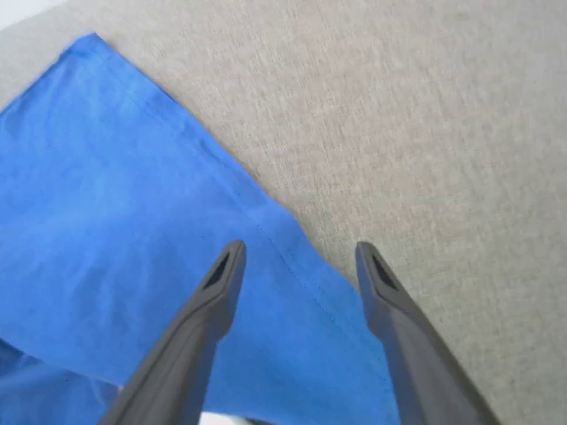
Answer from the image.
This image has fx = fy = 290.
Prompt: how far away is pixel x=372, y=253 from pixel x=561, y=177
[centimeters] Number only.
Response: 12.8

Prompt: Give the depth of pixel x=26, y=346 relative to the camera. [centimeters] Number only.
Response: 15.6

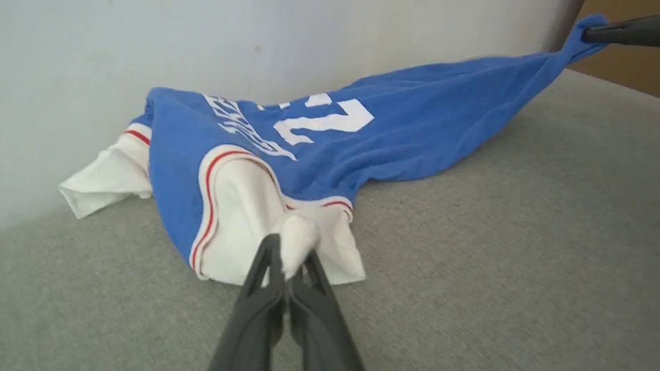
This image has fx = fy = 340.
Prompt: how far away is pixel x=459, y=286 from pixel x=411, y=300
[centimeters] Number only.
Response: 3.1

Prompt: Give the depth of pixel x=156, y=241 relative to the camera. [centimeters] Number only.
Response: 23.2

